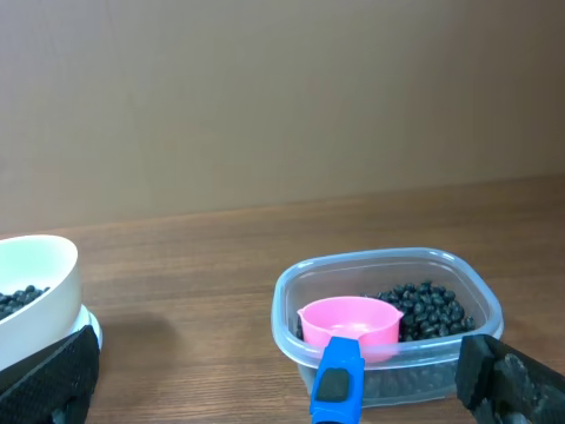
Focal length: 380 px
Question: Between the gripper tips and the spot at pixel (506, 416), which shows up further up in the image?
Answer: the gripper tips

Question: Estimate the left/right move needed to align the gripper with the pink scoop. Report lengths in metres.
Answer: 0.055 m right

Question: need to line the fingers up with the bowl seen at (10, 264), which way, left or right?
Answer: left

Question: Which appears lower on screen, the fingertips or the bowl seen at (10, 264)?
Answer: the fingertips

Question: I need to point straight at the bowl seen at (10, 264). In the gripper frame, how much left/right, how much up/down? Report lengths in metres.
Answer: 0.280 m left, 0.137 m down

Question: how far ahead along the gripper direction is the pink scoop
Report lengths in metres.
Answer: 0.181 m

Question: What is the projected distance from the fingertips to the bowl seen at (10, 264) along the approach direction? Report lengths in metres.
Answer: 0.252 m

